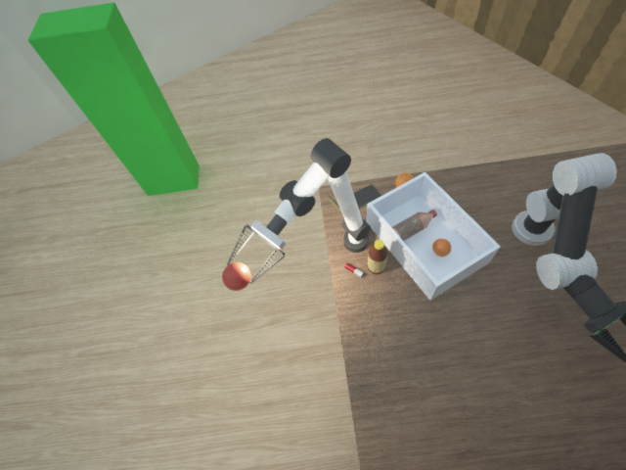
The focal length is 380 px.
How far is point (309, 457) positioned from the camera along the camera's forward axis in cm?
183.7

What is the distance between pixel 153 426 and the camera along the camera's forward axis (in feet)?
6.471

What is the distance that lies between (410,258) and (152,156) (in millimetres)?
1904

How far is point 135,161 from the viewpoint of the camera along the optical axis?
246.3 cm

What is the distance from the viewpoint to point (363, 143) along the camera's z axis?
112.45 inches

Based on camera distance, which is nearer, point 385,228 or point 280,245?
point 280,245

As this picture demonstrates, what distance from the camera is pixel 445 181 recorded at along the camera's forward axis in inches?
60.08

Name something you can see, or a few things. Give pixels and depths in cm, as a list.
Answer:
- bottle [378, 258]: 124.2 cm

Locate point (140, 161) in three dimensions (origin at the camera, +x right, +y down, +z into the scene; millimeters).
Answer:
(-1130, -484, 2468)

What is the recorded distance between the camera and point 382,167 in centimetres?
271.8

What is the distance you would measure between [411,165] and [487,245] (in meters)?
1.538

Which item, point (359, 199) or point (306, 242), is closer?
point (359, 199)

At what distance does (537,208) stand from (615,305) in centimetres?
35.4

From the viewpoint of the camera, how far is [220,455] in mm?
1876

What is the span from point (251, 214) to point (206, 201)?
367 millimetres

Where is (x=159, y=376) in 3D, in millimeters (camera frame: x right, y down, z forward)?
(-853, 788, 2101)

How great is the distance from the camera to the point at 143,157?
8.010ft

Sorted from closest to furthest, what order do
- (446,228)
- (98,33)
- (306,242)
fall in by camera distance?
1. (446,228)
2. (98,33)
3. (306,242)
